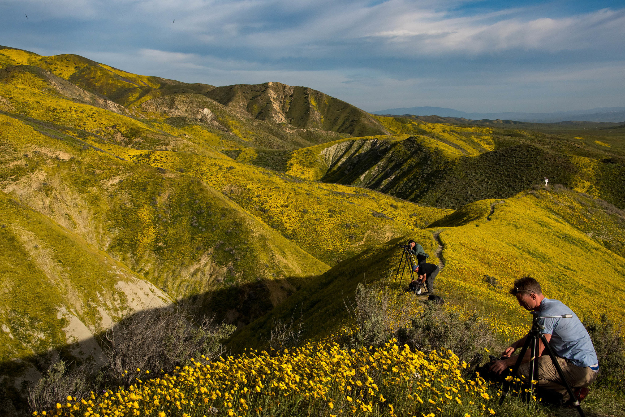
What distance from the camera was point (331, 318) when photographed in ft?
56.5

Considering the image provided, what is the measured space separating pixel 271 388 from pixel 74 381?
14201 mm

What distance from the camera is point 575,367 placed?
20.9 feet

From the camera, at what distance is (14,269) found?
26396mm

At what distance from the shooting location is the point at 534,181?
78.2 metres

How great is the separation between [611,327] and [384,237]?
44.0 metres

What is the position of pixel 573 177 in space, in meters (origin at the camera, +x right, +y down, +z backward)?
(59.81, -7.16, -73.21)

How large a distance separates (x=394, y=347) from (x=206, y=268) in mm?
40176

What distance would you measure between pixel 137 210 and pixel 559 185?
2594 inches

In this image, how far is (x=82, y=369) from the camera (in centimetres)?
2260

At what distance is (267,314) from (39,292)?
1884cm

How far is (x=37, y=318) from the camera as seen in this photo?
81.1ft

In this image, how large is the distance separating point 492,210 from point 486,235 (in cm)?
1068

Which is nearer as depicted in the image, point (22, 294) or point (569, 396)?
point (569, 396)

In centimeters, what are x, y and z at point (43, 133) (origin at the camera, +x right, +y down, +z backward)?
(-4406, -1229, -5216)

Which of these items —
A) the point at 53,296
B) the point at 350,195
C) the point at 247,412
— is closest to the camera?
the point at 247,412

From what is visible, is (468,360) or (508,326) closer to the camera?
(468,360)

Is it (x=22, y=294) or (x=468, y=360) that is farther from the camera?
(x=22, y=294)

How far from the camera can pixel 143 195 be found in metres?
49.5

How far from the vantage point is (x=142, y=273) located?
41.1 meters

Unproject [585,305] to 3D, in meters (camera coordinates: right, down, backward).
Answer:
(17.51, 6.23, -20.40)

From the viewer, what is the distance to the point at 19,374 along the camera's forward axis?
70.0ft

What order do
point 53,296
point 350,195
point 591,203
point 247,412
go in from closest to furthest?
1. point 247,412
2. point 53,296
3. point 591,203
4. point 350,195
